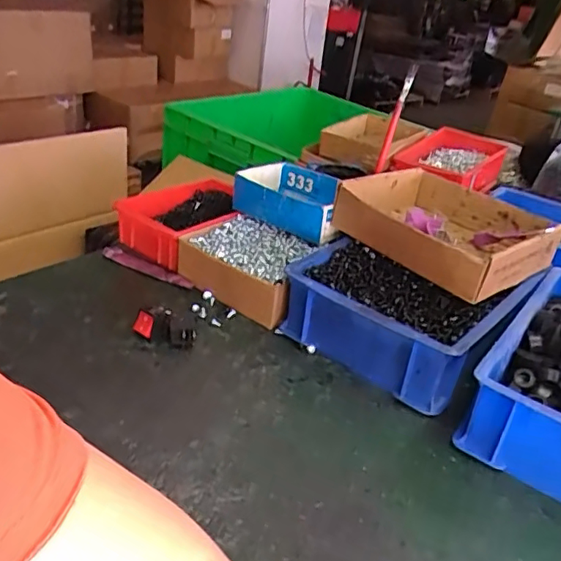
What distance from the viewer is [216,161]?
1.263 metres

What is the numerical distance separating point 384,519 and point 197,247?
14.84 inches

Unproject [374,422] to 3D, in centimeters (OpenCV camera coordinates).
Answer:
(8.9, 13.3, 54.0)

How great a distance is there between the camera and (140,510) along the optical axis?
0.784ft

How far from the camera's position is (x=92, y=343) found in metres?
0.591

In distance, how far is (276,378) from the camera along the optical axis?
579 millimetres

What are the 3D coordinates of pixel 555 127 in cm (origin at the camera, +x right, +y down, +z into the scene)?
(122.5, -68.4, 255.7)

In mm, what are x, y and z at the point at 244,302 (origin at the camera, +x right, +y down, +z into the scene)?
(-41, 26, 663)

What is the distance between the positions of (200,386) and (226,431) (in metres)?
0.066

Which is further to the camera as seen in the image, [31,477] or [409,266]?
[409,266]

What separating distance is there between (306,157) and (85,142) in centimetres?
43.9

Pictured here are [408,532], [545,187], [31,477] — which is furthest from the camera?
[545,187]

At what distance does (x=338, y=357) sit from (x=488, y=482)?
0.613ft

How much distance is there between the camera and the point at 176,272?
71.9 cm

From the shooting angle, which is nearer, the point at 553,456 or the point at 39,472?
the point at 39,472

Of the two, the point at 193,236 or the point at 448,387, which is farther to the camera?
the point at 193,236

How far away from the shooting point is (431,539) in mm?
433

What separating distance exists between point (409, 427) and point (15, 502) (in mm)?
408

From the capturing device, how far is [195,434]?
495 mm

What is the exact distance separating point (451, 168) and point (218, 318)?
55.0 centimetres

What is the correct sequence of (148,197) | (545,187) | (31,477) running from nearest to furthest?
1. (31,477)
2. (148,197)
3. (545,187)

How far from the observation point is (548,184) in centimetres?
100.5

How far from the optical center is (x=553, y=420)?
0.453 m
